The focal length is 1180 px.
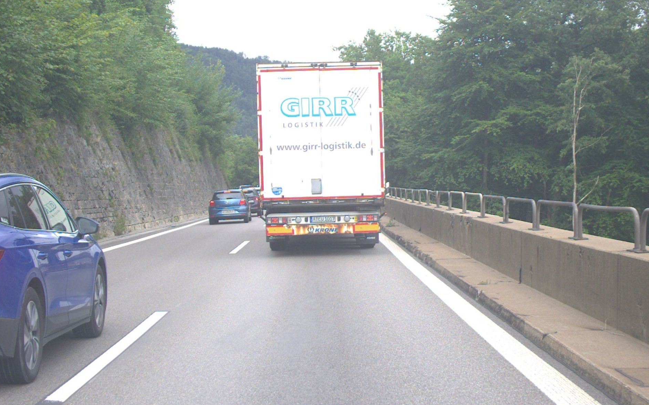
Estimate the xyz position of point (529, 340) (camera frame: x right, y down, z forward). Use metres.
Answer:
(1.96, 1.31, 11.29)

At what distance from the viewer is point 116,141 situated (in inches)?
1661

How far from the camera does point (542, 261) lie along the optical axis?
48.8 feet

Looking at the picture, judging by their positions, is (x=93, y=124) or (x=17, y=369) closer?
(x=17, y=369)

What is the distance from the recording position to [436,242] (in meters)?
25.5

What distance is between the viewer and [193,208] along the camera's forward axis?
2323 inches

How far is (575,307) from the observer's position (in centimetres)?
1286

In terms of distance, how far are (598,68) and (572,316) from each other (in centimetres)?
6933

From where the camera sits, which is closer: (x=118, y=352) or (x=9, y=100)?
(x=118, y=352)

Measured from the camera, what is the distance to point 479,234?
21.1 meters

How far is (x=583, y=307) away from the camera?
41.3 feet

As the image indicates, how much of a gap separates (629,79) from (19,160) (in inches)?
2312

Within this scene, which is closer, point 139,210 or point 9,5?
point 9,5

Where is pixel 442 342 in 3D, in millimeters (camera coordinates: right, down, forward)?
(1128, 1333, 11267)

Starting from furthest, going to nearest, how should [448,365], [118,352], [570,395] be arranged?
[118,352] > [448,365] > [570,395]

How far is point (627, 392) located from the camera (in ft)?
26.3

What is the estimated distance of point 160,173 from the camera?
51149 mm

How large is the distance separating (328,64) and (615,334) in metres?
13.4

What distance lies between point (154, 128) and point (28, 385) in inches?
1797

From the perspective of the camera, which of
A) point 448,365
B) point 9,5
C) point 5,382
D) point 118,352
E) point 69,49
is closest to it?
point 5,382

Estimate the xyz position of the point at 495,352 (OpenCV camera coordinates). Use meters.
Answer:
(1.53, 1.33, 10.54)

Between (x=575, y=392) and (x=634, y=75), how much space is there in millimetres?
73143

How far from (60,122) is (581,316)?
68.6ft
